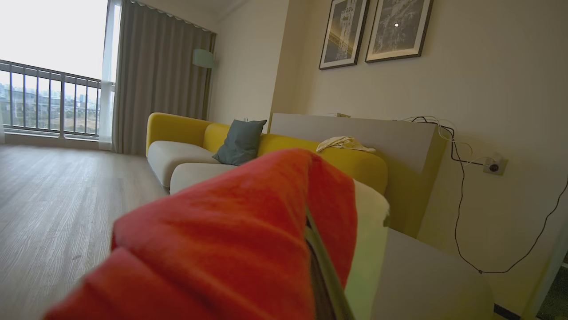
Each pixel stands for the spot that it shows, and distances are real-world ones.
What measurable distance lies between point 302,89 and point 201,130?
1.34 metres

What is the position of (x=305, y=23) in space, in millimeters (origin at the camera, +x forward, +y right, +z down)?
(2222, 222, -1396)

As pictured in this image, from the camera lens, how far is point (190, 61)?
127.50 inches

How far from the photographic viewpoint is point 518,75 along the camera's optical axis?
3.308ft

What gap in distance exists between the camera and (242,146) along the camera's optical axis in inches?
67.35

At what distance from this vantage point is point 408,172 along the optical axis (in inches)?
45.35

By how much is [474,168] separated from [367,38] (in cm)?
118.5

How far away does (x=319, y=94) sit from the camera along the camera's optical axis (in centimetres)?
205.4

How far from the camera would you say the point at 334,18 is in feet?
6.40

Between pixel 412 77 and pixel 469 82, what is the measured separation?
12.72 inches

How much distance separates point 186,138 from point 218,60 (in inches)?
56.29

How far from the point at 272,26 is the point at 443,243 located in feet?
7.68

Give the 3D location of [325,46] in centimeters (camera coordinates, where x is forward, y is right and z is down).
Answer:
(201.3, 38.8, -104.4)

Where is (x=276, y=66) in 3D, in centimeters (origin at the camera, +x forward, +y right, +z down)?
(216.1, -7.0, -92.4)

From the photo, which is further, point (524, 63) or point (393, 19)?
point (393, 19)

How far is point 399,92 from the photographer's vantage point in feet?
4.81

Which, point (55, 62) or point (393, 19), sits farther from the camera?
point (55, 62)

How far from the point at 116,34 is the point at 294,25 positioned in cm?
232.0

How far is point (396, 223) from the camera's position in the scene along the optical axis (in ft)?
3.88

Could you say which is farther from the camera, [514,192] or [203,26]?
[203,26]

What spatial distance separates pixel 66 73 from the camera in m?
2.57

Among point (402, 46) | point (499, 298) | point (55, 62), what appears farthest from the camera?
point (55, 62)

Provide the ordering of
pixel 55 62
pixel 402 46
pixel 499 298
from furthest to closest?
pixel 55 62 > pixel 402 46 > pixel 499 298
